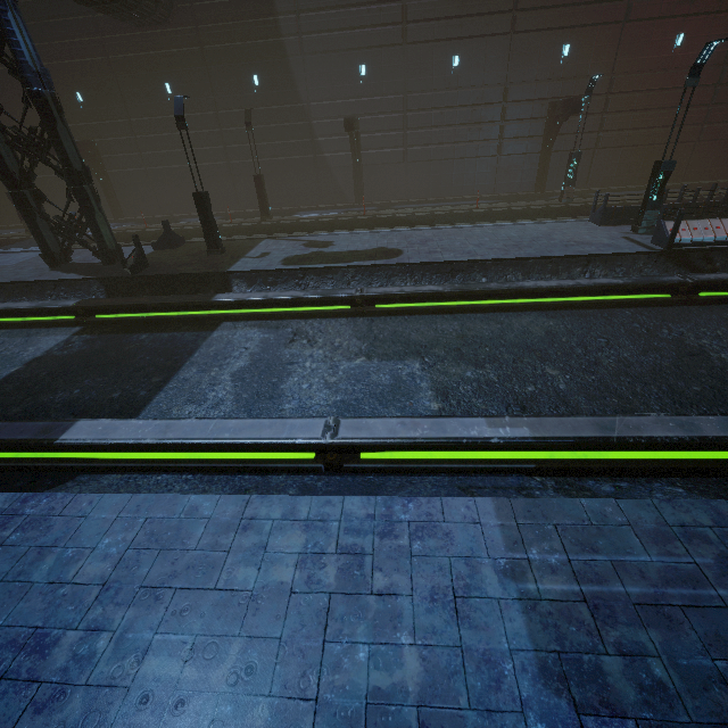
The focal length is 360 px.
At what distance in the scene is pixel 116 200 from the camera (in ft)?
86.6

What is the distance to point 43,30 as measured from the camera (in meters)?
21.7

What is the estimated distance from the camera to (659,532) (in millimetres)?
4047

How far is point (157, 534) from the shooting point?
4.46m

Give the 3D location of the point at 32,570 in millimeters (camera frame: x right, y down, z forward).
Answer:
(-3797, 2364, 4168)

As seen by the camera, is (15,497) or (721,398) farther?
(721,398)

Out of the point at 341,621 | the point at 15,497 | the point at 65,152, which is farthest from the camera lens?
the point at 65,152

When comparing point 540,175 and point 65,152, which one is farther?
point 540,175

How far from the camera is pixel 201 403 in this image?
8539mm

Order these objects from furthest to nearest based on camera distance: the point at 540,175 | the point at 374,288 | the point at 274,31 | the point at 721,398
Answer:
the point at 540,175 > the point at 274,31 > the point at 374,288 > the point at 721,398

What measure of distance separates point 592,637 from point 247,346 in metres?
9.80

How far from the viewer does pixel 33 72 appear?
40.1 feet

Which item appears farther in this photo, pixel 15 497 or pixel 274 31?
pixel 274 31

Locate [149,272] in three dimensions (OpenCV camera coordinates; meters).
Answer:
(-8.40, -3.59, 14.26)

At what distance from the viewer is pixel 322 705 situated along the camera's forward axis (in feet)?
9.86

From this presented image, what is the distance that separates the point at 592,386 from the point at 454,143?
21400mm

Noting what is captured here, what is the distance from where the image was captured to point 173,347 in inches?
436

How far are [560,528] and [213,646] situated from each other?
12.5 feet

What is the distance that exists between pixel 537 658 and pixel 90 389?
10730 mm

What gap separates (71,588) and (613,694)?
531 cm

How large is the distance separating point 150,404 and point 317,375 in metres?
3.99

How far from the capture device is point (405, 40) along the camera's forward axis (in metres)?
20.9

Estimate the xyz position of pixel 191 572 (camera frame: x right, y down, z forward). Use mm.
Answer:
(-1905, 2307, 4023)
